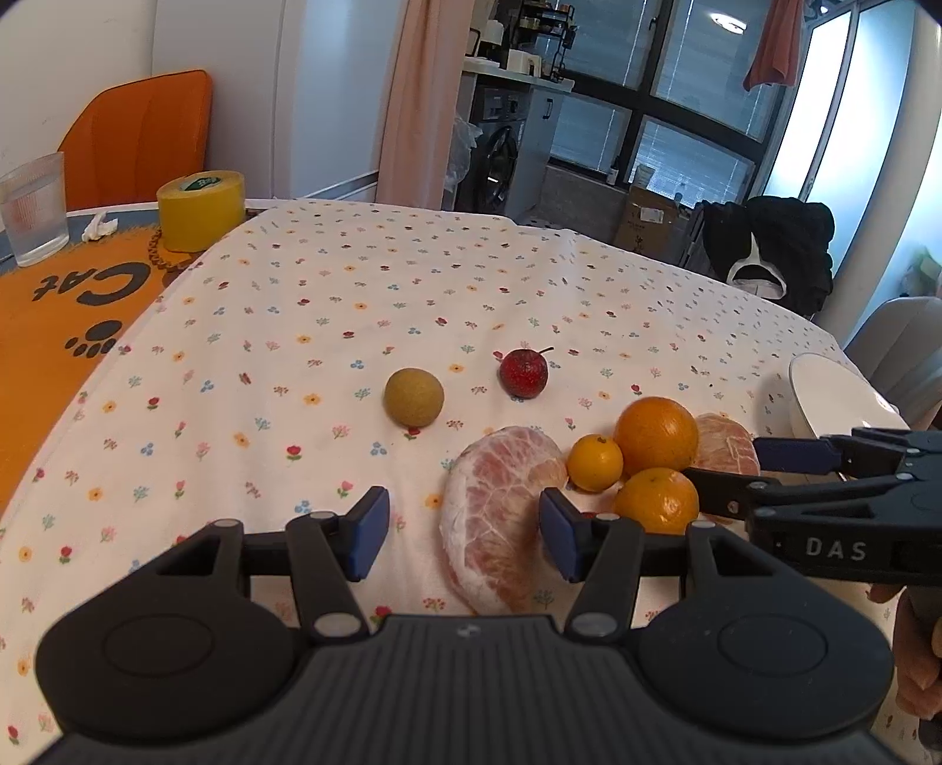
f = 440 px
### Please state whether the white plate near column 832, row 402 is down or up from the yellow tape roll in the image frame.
down

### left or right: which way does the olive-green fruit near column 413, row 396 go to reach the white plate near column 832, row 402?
right

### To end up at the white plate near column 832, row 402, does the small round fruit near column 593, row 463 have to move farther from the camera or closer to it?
farther

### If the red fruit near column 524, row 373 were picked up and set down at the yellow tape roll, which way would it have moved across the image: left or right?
left

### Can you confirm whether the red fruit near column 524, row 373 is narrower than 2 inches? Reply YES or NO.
YES

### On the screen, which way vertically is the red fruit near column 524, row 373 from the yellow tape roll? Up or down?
down

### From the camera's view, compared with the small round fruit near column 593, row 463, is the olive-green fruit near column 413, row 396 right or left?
left

